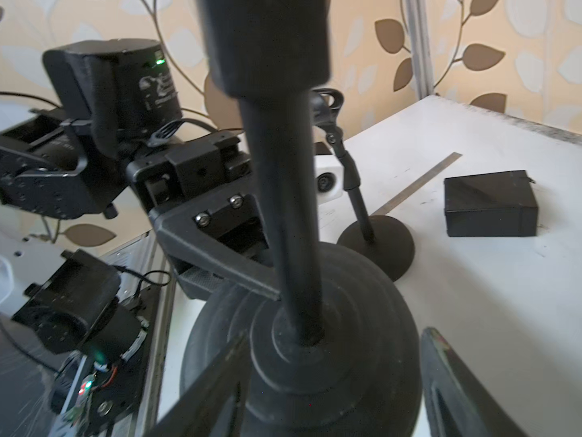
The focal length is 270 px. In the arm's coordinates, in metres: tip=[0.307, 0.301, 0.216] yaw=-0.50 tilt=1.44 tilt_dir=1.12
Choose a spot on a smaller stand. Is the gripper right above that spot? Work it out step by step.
Smaller stand: pixel (381, 248)
Spot straight below the gripper: (349, 378)
Offset right in the picture: about 0.011 m
Offset up in the picture: about 0.220 m
Picture right, in the arm's axes = (cos(yaw), sin(yaw)) = (cos(-0.50), sin(-0.50)) = (0.878, -0.479)
Picture up, in the arm's axes = (-sin(yaw), cos(yaw)) = (0.479, 0.878)
Move = offset right * picture right + offset up * picture up = 0.011 * (0.878, -0.479) + 0.220 * (0.479, 0.878) = (0.115, 0.188) m
Target = tip + move = (0.307, 0.301) + (0.115, 0.188) = (0.422, 0.489) m
Distance to move = sqrt(0.115^2 + 0.188^2) = 0.220 m
Lined up (within 0.02 m)? 0.220 >= 0.02, so no
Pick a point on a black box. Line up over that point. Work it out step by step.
Black box: pixel (490, 203)
Spot straight below the gripper: (349, 378)
Offset right in the picture: about 0.153 m
Offset up in the picture: about 0.221 m
Picture right, in the arm's axes = (cos(yaw), sin(yaw)) = (cos(-0.50), sin(-0.50)) = (0.878, -0.479)
Picture up, in the arm's axes = (-sin(yaw), cos(yaw)) = (0.479, 0.878)
Move = offset right * picture right + offset up * picture up = 0.153 * (0.878, -0.479) + 0.221 * (0.479, 0.878) = (0.240, 0.121) m
Target = tip + move = (0.307, 0.301) + (0.240, 0.121) = (0.547, 0.422) m
Distance to move = sqrt(0.240^2 + 0.121^2) = 0.269 m
Lined up to begin with (within 0.02 m)? 0.269 >= 0.02, so no
